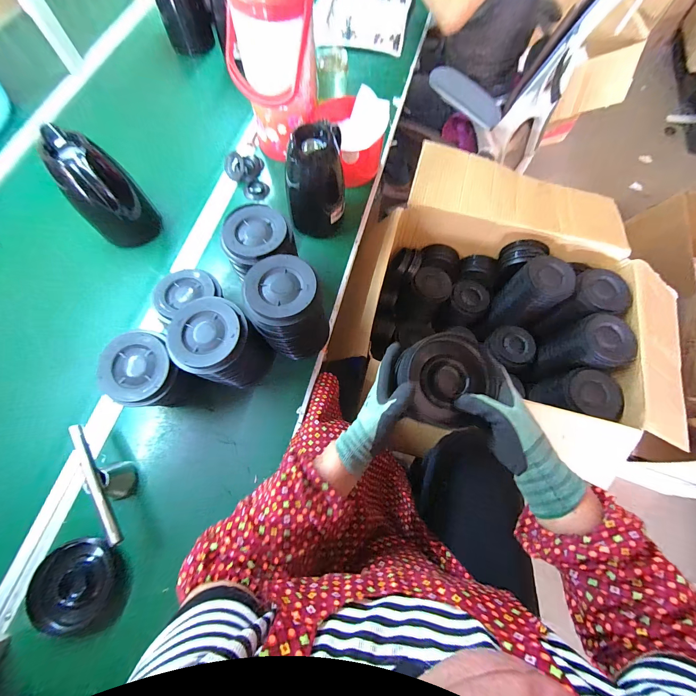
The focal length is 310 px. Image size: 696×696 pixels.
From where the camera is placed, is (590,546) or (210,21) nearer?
(590,546)

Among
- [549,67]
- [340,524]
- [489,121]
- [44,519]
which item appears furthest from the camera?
[489,121]

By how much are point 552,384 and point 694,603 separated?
50.8 centimetres

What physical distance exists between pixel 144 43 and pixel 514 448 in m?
1.342

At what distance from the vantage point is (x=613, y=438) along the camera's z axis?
0.654 m

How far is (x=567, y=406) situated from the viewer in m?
0.701

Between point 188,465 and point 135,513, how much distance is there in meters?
0.106

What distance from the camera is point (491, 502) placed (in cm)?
52.2

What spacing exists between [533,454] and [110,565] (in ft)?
2.119

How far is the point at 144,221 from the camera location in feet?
2.309

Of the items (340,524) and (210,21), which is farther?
(210,21)

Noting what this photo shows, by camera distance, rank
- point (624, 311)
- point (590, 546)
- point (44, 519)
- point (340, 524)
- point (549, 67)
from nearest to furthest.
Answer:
1. point (590, 546)
2. point (340, 524)
3. point (44, 519)
4. point (624, 311)
5. point (549, 67)

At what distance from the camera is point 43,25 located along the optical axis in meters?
0.782

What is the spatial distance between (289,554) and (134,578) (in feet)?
1.120

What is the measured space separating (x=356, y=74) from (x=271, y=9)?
417 mm

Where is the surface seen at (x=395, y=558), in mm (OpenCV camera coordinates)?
(64, 285, 416)

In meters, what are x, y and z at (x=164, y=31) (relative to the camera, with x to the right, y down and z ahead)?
(-0.535, -0.924, 0.897)

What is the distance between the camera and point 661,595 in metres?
0.285

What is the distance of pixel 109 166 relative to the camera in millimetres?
591

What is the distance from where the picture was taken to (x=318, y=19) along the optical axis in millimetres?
980

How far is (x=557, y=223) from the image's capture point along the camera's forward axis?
0.797 metres

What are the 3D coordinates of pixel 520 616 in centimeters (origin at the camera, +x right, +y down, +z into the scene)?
(15.7, 24.4, 28.0)
